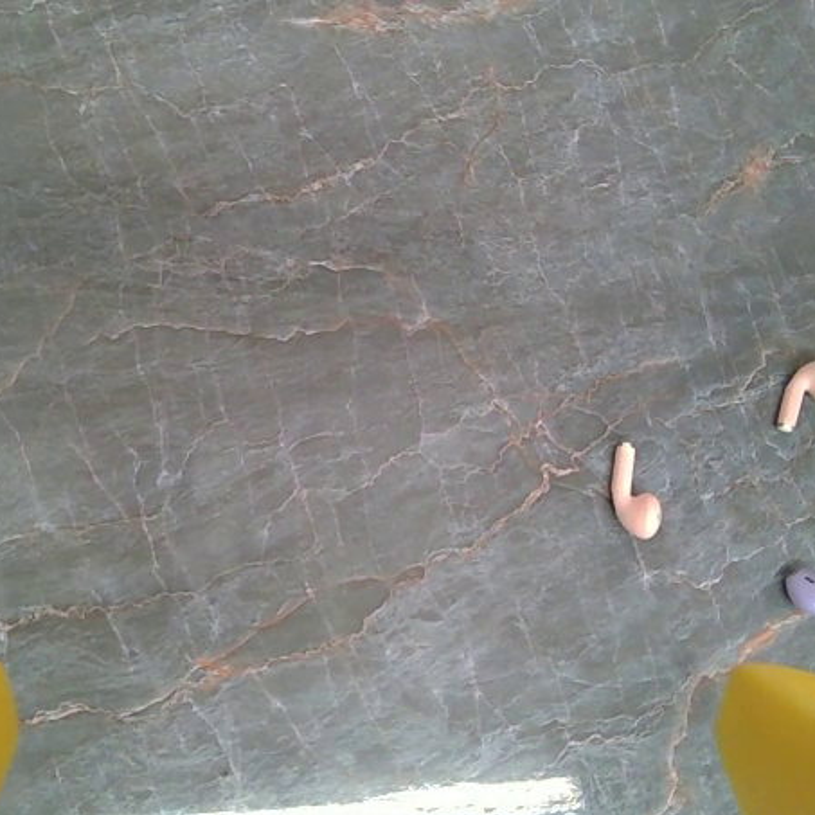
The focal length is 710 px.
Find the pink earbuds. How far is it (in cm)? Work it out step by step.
Pixel: (639, 517)
Edges: (613, 457), (651, 536)
Size in the image = √((651 − 613)² + (536 − 457)²) = 88 px
Physical size ≈ 2.9 cm
Depth = focal length × physical size / size in the image = 710 × 2.9 / 88 = 23.4 cm
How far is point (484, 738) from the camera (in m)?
0.23
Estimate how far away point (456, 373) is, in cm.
23.2
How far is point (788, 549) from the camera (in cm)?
26.6
